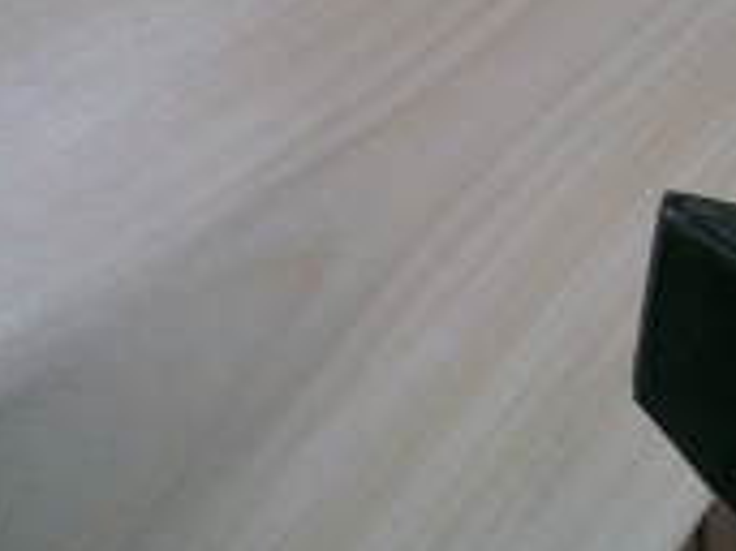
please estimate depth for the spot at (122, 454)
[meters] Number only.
0.130
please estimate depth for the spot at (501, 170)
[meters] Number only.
0.174
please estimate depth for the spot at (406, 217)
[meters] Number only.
0.162
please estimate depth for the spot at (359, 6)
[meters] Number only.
0.174
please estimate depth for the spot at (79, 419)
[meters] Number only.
0.129
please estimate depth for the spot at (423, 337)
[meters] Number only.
0.156
